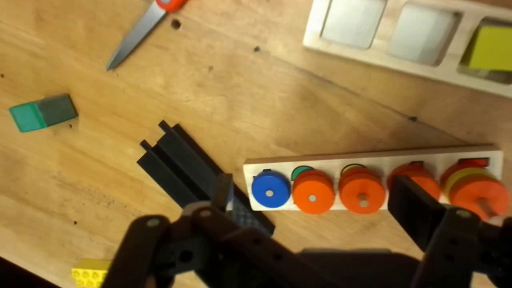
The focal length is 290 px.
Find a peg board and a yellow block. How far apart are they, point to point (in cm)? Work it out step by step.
Peg board: at (438, 158), depth ≈ 23.8 cm
Yellow block: at (491, 56), depth ≈ 19.9 cm
Difference in the image plane ≈ 7.2 cm
Depth difference = 23.8 - 19.9 = 3.9 cm
Total distance = √(difference in the image plane² + depth difference²) = √(7.2² + 3.9²) = 8.2 cm
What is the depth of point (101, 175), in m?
0.350
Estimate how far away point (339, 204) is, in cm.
27.6
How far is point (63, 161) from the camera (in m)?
0.356
